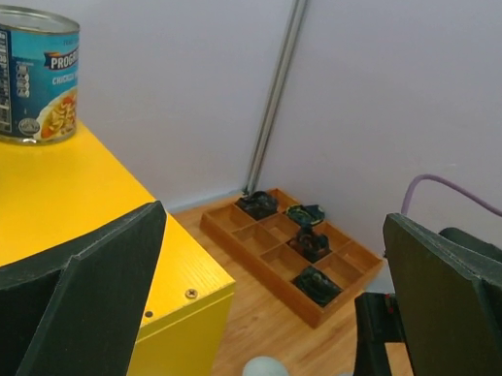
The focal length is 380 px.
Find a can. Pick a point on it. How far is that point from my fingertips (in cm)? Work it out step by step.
Where the fingertips would meet: at (273, 217), depth ≈ 14.9 cm
Can: at (26, 47), depth ≈ 32.3 cm
Forward = object depth − fingertip depth = 32.3 − 14.9 = 17.4 cm
Right of the fingertips ≈ -21.3 cm
Down from the fingertips ≈ -12.4 cm
Straight-line distance = √(forward² + right² + down²) = √(17.4² + (-21.3)² + (-12.4)²) = 30.2 cm
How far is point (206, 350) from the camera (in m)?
0.302
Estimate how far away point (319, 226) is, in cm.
94.1
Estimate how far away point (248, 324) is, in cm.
68.0
